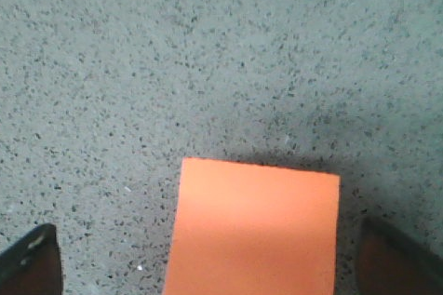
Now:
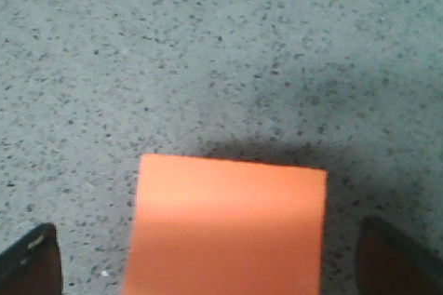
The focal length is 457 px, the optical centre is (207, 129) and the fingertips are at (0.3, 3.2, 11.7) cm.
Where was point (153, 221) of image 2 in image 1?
[192, 215]
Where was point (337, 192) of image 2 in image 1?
[348, 201]
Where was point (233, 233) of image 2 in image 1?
[260, 227]
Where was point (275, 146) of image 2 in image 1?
[291, 159]
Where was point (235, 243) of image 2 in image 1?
[262, 236]
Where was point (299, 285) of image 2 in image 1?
[317, 276]
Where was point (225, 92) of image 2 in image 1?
[247, 111]
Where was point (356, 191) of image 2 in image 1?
[365, 200]
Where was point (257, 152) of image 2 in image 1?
[276, 164]
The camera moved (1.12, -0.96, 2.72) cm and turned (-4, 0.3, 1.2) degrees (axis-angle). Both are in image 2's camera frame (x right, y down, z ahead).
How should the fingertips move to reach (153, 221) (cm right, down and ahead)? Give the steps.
Match in image 1: (192, 215)
Lens distortion: small
Without the rotation = (192, 215) rotated by (4, -0.3, -1.2) degrees = (191, 183)
Parallax in x = 191 - 153 = 38 px
Pixels from centre = 191 - 207 = -16 px
Depth = (focal length · move right - pixels from centre · move ahead) / parallax = (457 · 1.12 - (-16) · 2.72) / 38 = (511.84 - (-43.52)) / 38 = 555.36 / 38 = 14.6 cm
Right of the camera = (x - centre x) · depth / focal length = (153 - 207) · 14.6 / 457 = -1.7 cm
Down from the camera = (y - centre y) · depth / focal length = (221 - 129) · 14.6 / 457 = 2.9 cm
Offset = (right, down, depth) - fingertips = (-1.7, 2.9, 14.6) - (0.3, 3.2, 11.7) = (-2.0, -0.3, 2.9) cm
Would the fingertips close on that exact spot? no
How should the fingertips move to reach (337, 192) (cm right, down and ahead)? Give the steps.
Match in image 1: (348, 201)
Lens distortion: small
Without the rotation = (348, 201) rotated by (4, -0.3, -1.2) degrees = (345, 166)
Parallax in y = 166 - 192 = -26 px
Pixels from centre = 166 - 129 = 37 px
Depth = (focal length · move down - pixels from centre · move ahead) / parallax = (457 · (-0.96) - 37 · 2.72) / (-26) = (-438.72 - 100.64) / (-26) = -539.36 / (-26) = 20.7 cm
Right of the camera = (x - centre x) · depth / focal length = (337 - 207) · 20.7 / 457 = 5.9 cm
Down from the camera = (y - centre y) · depth / focal length = (192 - 129) · 20.7 / 457 = 2.9 cm
Offset = (right, down, depth) - fingertips = (5.9, 2.9, 20.7) - (0.3, 3.2, 11.7) = (5.6, -0.3, 9.0) cm
Would the fingertips close on that exact spot? no
